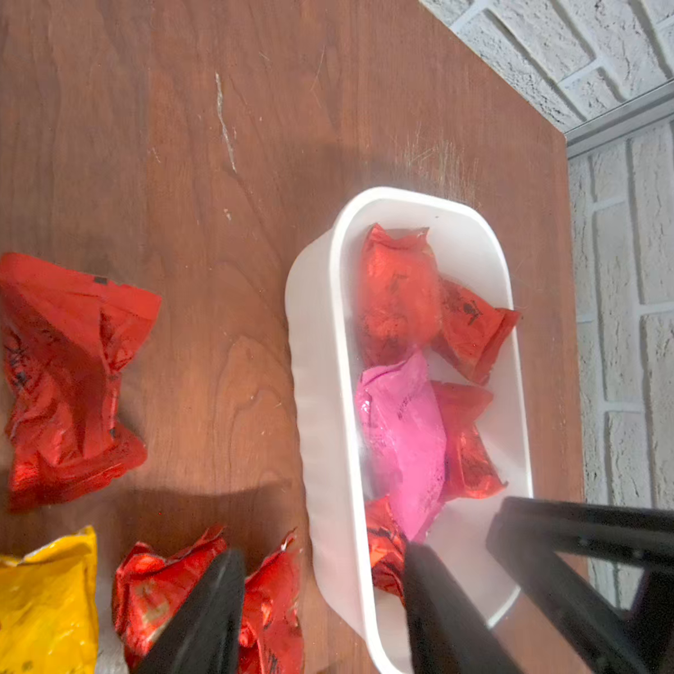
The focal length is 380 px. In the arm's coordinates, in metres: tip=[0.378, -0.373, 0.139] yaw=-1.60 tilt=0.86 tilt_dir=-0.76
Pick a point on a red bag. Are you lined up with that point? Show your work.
Red bag: pixel (74, 321)
Spot straight below the gripper: (179, 479)
Gap right in the picture ≈ -0.051 m
Gap up in the picture ≈ 0.065 m
Picture right, in the arm's axes = (cos(yaw), sin(yaw)) = (cos(-1.60), sin(-1.60)) = (-0.029, -1.000)
Picture up, in the arm's axes = (-sin(yaw), cos(yaw)) = (1.000, -0.029)
Move = gap right * picture right + gap up * picture up = -0.051 * (-0.029, -1.000) + 0.065 * (1.000, -0.029) = (0.066, 0.049) m
Goal = tip + move = (0.378, -0.373) + (0.066, 0.049) = (0.444, -0.324) m
Length of the move = sqrt(0.066^2 + 0.049^2) = 0.082 m
Lined up (within 0.02 m)? 0.082 >= 0.02, so no
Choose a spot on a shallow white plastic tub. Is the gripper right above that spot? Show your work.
Shallow white plastic tub: pixel (326, 363)
Spot straight below the gripper: (179, 479)
Gap right in the picture ≈ 0.056 m
Gap up in the picture ≈ 0.054 m
Picture right, in the arm's axes = (cos(yaw), sin(yaw)) = (cos(-1.60), sin(-1.60)) = (-0.029, -1.000)
Picture up, in the arm's axes = (-sin(yaw), cos(yaw)) = (1.000, -0.029)
Move = gap right * picture right + gap up * picture up = 0.056 * (-0.029, -1.000) + 0.054 * (1.000, -0.029) = (0.052, -0.058) m
Goal = tip + move = (0.378, -0.373) + (0.052, -0.058) = (0.430, -0.431) m
Length of the move = sqrt(0.052^2 + (-0.058)^2) = 0.078 m
Lined up (within 0.02 m)? 0.078 >= 0.02, so no
